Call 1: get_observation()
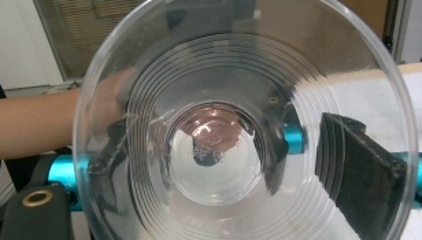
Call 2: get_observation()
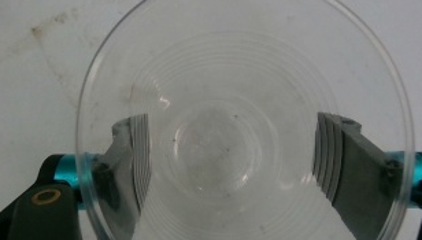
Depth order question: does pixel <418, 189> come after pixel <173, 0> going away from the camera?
Nope.
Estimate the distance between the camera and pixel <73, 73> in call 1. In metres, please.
2.50 m.
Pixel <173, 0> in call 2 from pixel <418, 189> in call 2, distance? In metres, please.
0.17 m.
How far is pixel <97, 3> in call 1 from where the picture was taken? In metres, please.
2.27 m.
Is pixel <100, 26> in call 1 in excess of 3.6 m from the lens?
Nope.
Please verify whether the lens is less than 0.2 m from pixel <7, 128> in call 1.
Nope.
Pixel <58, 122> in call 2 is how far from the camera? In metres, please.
0.17 m.
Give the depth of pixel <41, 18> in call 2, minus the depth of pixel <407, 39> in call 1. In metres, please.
-1.78 m.
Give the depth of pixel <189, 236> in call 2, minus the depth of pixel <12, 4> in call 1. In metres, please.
-2.00 m.
